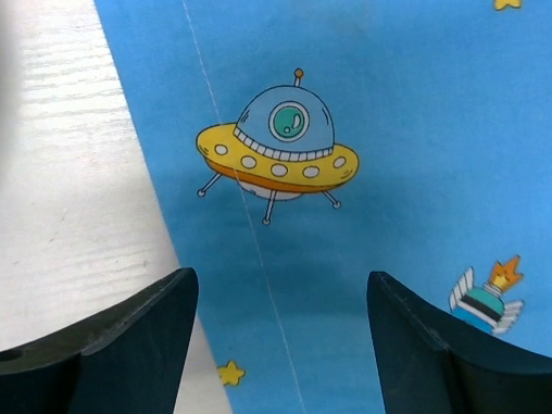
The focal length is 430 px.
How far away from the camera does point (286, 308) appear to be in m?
0.169

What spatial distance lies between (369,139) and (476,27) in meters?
0.053

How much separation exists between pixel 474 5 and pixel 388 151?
0.057 meters

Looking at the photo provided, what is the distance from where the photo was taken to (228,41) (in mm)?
143

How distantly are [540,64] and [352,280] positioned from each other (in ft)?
0.350

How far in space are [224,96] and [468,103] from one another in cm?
8.8

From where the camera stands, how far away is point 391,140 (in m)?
0.155

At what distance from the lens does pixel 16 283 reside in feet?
0.515

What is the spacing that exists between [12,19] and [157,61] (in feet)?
0.143

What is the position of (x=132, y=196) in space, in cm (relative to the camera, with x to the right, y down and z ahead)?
(-5.1, -0.4, 15.3)

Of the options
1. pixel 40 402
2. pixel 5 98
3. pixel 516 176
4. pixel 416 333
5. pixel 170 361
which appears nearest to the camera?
pixel 40 402

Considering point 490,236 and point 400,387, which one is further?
point 490,236

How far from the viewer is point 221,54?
14.4 centimetres

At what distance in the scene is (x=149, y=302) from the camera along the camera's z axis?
10.9 centimetres

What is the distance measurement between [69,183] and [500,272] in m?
0.171

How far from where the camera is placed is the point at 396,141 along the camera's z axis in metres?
0.155

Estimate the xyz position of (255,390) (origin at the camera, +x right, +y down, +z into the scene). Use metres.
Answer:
(-0.009, 0.078, 0.177)

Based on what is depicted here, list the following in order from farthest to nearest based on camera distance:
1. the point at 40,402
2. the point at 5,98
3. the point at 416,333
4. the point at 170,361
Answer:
the point at 5,98
the point at 170,361
the point at 416,333
the point at 40,402

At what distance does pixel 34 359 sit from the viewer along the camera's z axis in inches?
2.84

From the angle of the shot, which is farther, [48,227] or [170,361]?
[48,227]

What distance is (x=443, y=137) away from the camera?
156 mm

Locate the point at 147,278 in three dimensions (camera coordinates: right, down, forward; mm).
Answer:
(-48, 27, 161)

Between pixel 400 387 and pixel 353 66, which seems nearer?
pixel 400 387
